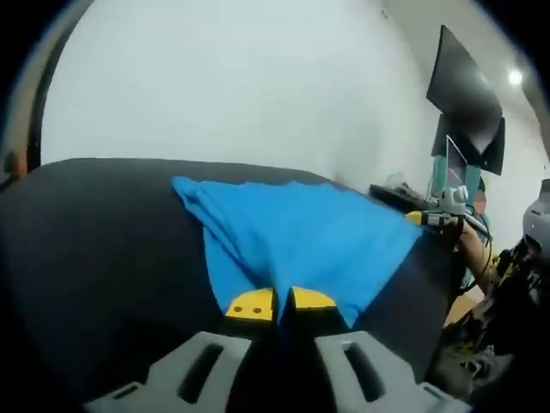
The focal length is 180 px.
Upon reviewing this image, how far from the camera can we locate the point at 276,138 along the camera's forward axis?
71.1 centimetres

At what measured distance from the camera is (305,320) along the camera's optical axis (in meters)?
0.07

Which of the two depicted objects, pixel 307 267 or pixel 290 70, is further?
pixel 290 70

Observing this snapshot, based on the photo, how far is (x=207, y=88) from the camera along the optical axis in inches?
18.62

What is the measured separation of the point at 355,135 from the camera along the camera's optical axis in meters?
0.96

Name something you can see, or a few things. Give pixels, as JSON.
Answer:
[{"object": "dark grey table", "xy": [95, 250]}, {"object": "bright blue cloth", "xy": [301, 245]}]

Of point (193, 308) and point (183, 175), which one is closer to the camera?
point (193, 308)

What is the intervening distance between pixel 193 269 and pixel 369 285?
154 millimetres

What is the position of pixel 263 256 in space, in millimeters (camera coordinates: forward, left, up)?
(150, 13, -43)

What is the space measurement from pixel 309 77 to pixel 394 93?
0.90m

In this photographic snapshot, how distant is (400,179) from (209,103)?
1.85 metres

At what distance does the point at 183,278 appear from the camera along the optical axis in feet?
0.38

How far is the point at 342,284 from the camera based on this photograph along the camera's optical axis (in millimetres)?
139

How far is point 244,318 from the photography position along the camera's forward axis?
7.1 centimetres

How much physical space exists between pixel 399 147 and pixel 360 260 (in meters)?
1.66

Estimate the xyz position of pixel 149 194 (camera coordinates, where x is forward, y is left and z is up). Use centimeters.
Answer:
(22.6, 19.8, 1.8)

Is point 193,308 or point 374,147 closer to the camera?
point 193,308

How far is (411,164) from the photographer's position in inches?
64.90
